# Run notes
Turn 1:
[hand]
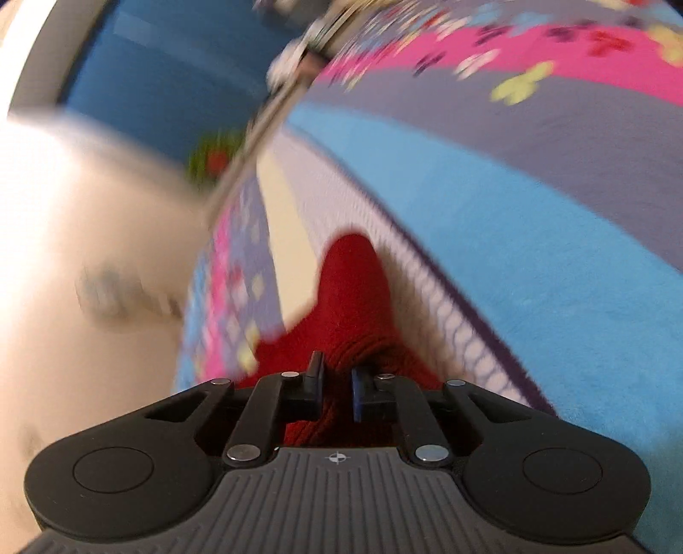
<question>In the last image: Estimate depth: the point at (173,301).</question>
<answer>Approximately 76.6 inches</answer>
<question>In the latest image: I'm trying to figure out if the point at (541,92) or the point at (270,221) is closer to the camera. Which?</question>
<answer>The point at (541,92)</answer>
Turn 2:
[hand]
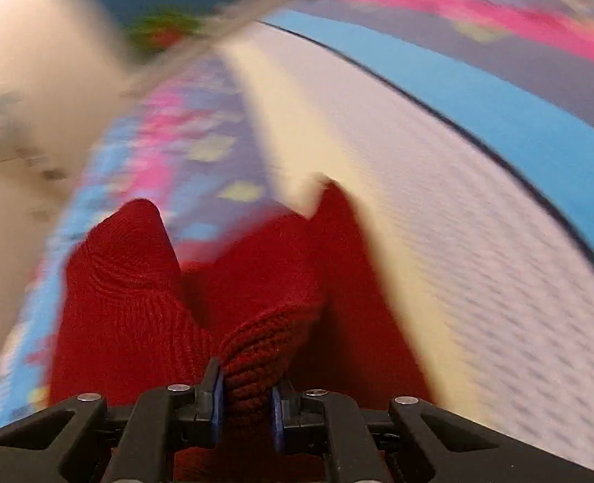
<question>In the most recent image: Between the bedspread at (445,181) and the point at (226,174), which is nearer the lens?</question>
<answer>The bedspread at (445,181)</answer>
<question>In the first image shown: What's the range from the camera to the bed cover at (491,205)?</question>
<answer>Approximately 8.6 inches</answer>
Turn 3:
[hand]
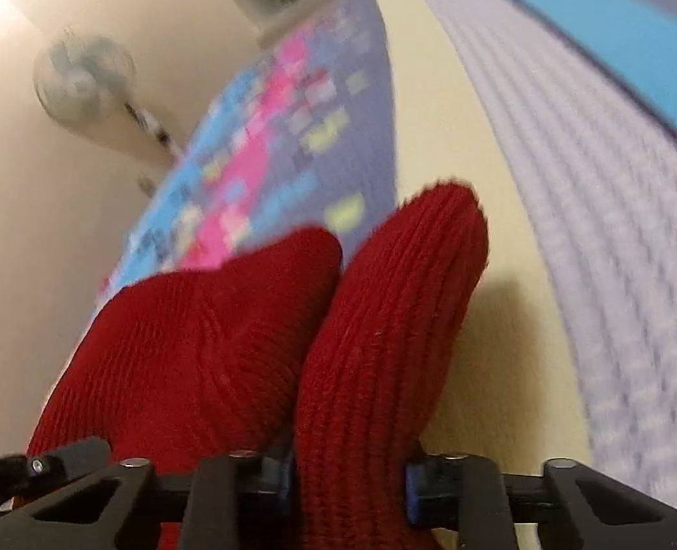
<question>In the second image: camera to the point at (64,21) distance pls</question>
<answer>Approximately 65.4 inches</answer>
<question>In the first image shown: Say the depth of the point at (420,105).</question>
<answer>Approximately 14.7 inches</answer>
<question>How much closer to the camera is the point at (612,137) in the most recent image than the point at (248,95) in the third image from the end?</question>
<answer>66.3 inches</answer>
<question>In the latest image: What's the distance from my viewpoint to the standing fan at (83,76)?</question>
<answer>Approximately 65.7 inches</answer>
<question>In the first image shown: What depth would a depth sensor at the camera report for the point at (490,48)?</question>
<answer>Approximately 11.7 inches</answer>
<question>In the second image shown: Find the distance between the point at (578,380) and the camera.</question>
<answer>Approximately 7.2 inches</answer>
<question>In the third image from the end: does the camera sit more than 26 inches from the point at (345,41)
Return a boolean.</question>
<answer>True</answer>
